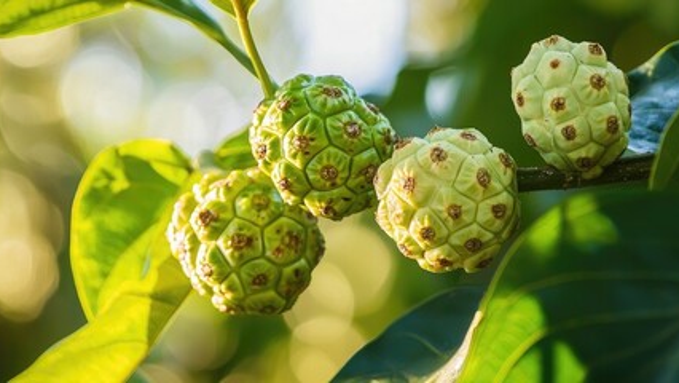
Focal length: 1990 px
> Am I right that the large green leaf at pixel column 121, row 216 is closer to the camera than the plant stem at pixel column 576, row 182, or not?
Nope.
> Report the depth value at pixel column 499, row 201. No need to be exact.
The estimated depth of pixel column 499, row 201 from the camera is 551 millimetres.
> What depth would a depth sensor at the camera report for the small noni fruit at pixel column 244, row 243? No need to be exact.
The distance between the camera and the small noni fruit at pixel column 244, row 243 comes out to 613 millimetres.
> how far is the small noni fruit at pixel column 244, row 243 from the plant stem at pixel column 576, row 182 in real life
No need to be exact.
Measured point to point, the plant stem at pixel column 576, row 182 and the small noni fruit at pixel column 244, row 243 are 108 millimetres apart.
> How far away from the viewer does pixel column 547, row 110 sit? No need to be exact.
The distance between the lens and pixel column 547, row 110 is 563 millimetres.
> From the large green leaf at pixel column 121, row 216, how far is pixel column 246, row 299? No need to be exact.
The segment joining the large green leaf at pixel column 121, row 216 and pixel column 246, row 299 has a length of 90 millimetres.
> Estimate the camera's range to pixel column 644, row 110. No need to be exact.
Pixel column 644, row 110 sits 616 millimetres from the camera.
